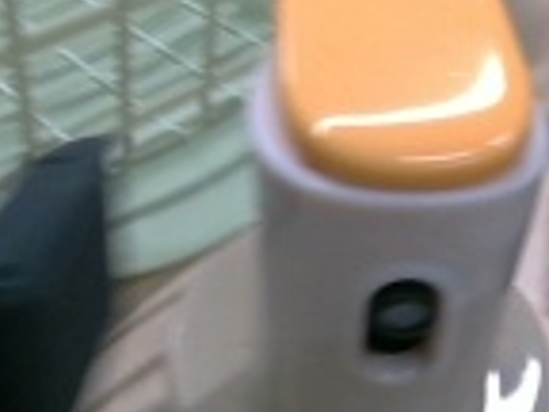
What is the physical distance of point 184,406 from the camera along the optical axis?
125 mm

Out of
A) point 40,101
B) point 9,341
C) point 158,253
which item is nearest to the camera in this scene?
point 9,341

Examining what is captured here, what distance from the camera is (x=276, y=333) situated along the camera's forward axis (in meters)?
0.103

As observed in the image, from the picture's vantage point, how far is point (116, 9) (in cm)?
20.8

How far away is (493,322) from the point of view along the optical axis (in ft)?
0.325

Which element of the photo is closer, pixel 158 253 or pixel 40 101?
pixel 158 253

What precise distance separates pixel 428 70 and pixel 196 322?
0.218 feet

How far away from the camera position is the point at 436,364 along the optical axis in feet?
0.321

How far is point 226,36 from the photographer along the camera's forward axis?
0.344 metres

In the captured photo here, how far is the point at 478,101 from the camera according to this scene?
82 millimetres

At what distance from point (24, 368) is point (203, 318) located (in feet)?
0.209

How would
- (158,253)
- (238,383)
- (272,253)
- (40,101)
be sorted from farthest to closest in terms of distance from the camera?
(40,101)
(158,253)
(238,383)
(272,253)

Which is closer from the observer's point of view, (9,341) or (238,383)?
(9,341)

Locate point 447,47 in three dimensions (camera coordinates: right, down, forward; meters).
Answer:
(0.018, -0.017, 0.087)

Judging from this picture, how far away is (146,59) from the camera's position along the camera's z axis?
1.080 ft

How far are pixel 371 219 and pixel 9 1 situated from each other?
0.431 feet

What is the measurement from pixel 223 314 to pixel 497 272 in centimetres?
5.6

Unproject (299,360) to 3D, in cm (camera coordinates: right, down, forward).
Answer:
(0.3, 1.8, 10.1)

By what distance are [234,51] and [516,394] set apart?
0.241 metres

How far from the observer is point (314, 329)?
0.096 meters

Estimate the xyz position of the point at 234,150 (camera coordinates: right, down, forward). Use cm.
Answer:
(-1.5, -2.2, 31.8)

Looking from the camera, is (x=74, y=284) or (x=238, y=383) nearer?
(x=74, y=284)
